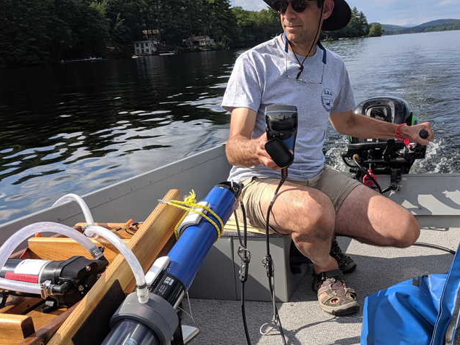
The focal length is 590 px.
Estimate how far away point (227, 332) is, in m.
2.020
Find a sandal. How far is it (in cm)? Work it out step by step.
Pixel: (335, 293)
Edge pixels: (317, 273), (351, 314)
Apparent span = sqrt((351 - 317)^2 + (314 - 273)^2) = 53 px
Actual span: about 18.6 cm
Distance = focal length * actual span / apparent span = 590 * 18.6 / 53 = 207.1 cm
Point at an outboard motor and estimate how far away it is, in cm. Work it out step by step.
Pixel: (381, 148)
Edge pixels: (373, 187), (394, 97)
Apparent span = sqrt((394 - 373)^2 + (187 - 97)^2) = 92 px
Actual span: about 47.9 cm
Distance = focal length * actual span / apparent span = 590 * 47.9 / 92 = 307.2 cm
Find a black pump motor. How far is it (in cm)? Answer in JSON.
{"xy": [52, 279], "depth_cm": 128.2}
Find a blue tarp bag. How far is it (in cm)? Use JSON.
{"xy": [429, 319], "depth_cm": 165.6}
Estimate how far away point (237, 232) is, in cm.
214.8
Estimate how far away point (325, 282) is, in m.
2.107
